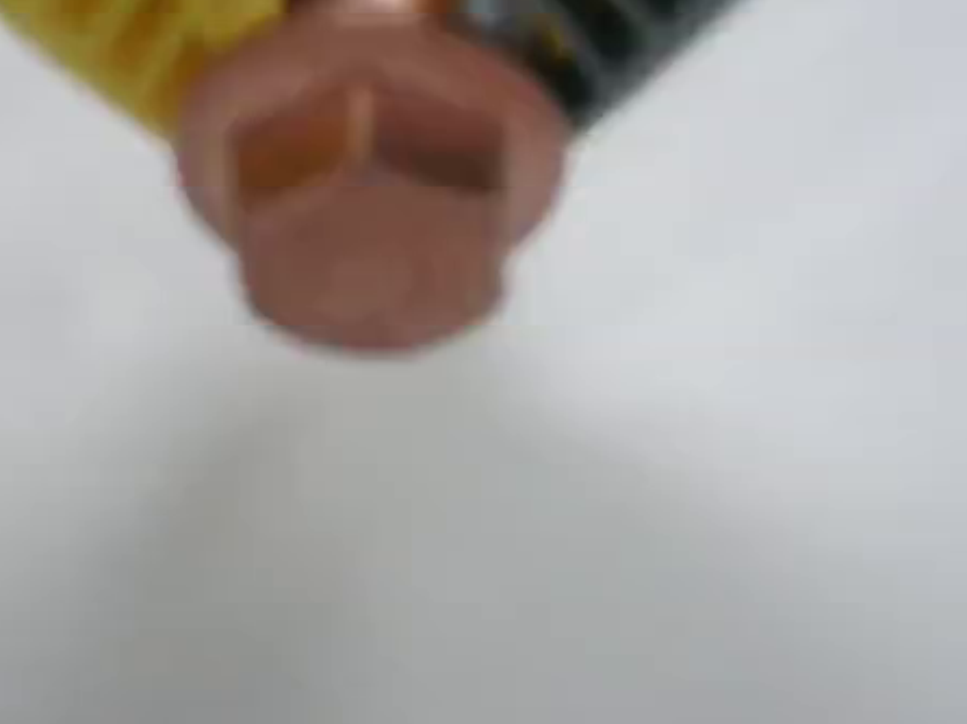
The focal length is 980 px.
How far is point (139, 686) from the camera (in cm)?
17.7
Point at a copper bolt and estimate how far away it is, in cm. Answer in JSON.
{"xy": [367, 200], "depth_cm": 6.5}
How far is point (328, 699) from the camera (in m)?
0.17
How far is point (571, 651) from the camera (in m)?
0.17
